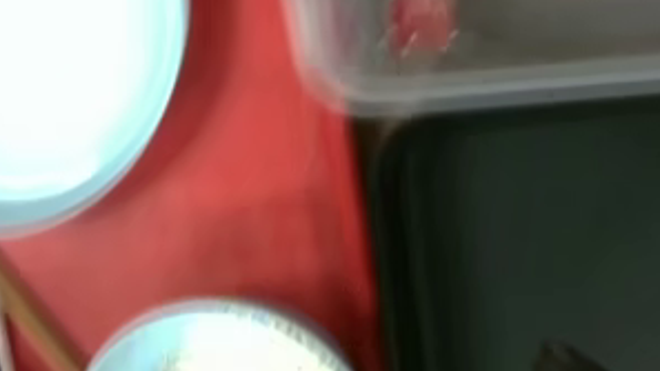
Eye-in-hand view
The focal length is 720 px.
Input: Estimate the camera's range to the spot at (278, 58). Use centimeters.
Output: Estimated at 29.3 centimeters.
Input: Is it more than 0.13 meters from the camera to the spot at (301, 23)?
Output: Yes.
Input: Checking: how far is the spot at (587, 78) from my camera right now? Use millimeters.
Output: The spot at (587, 78) sits about 180 millimeters away.
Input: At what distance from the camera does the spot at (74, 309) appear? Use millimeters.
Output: Depth: 323 millimeters.
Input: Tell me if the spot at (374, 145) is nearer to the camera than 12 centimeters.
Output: No.
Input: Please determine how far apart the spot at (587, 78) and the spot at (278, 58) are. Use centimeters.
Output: Roughly 14.3 centimeters in a straight line.
